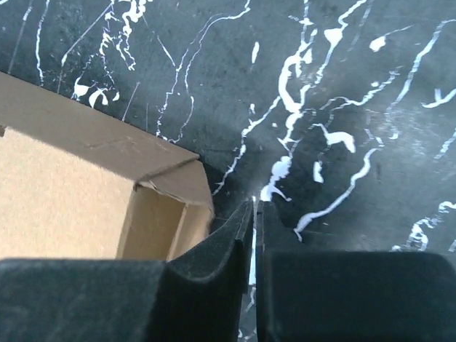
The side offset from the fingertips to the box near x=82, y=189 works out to seven centimetres to the left.
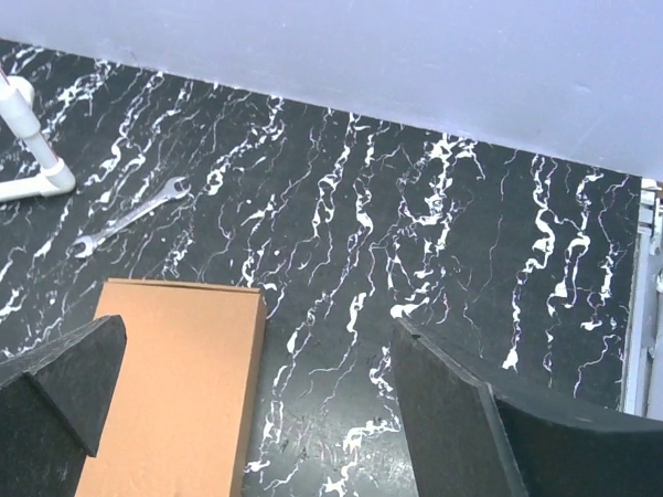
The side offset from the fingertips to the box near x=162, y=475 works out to ten centimetres to the left.
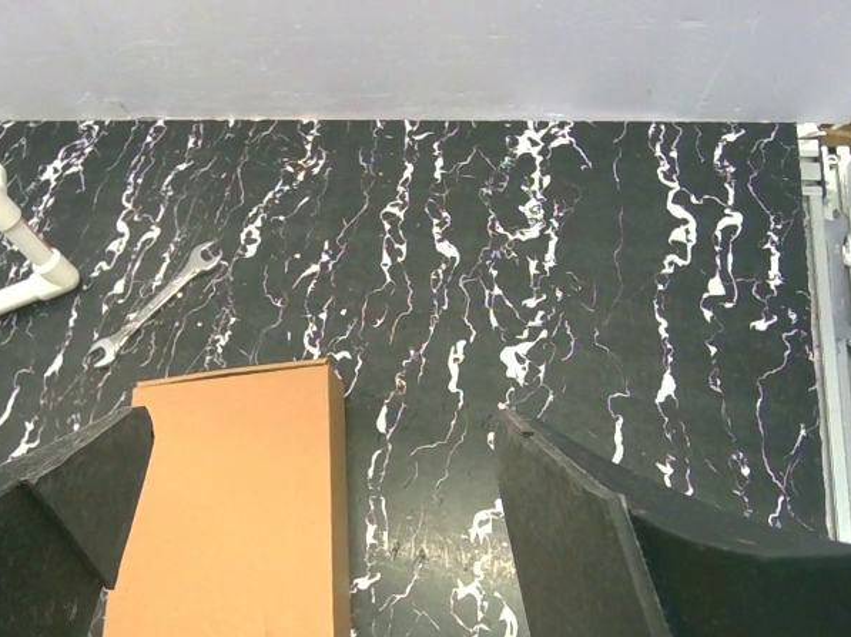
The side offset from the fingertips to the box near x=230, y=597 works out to eight centimetres to the left.
